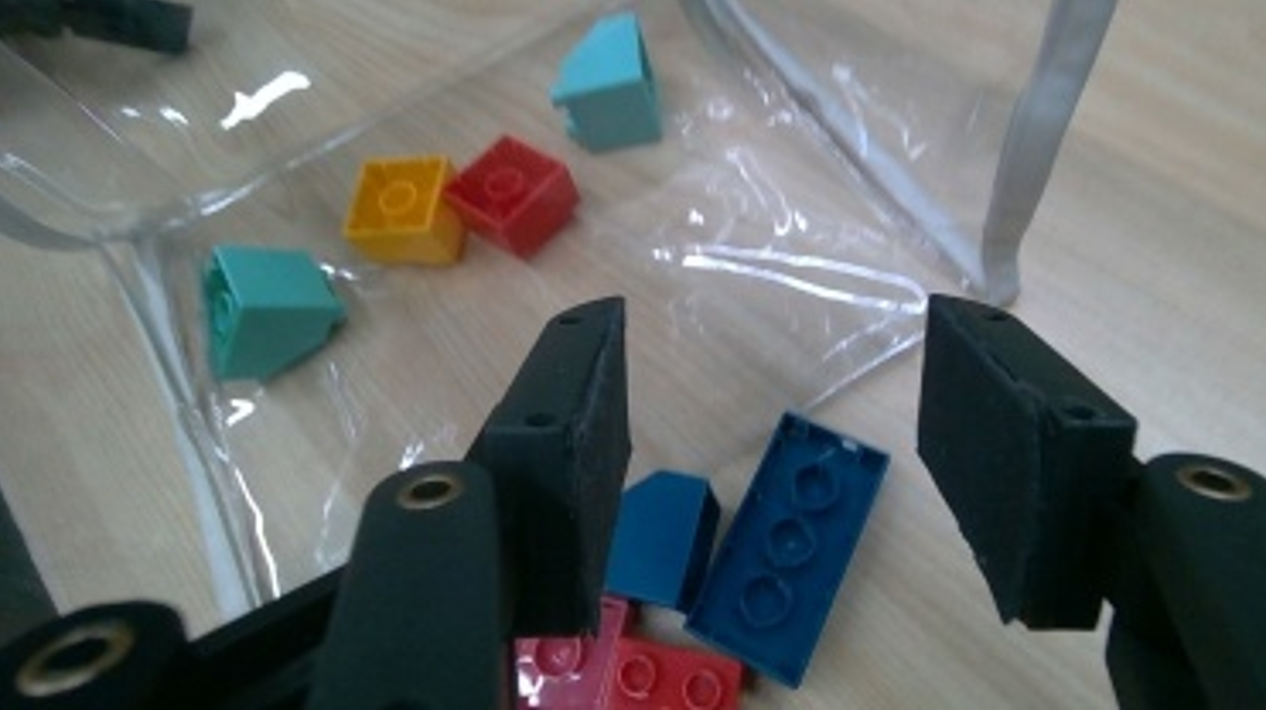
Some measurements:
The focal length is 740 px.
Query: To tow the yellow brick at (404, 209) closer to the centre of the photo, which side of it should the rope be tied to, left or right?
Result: right
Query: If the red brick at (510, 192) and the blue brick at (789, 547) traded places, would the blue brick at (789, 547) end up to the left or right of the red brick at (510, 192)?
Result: left
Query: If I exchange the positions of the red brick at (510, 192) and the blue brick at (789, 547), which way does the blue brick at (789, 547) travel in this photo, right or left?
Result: left
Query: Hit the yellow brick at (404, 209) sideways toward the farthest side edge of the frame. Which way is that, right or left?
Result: right
